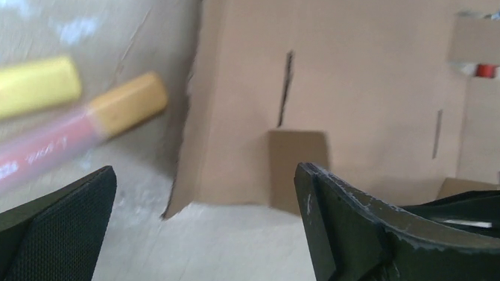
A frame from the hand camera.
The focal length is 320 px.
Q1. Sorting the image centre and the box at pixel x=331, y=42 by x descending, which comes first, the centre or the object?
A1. the object

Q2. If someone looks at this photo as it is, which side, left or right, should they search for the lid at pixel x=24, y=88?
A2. left

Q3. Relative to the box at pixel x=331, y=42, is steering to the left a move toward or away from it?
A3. away from

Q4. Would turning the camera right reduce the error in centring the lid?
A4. no

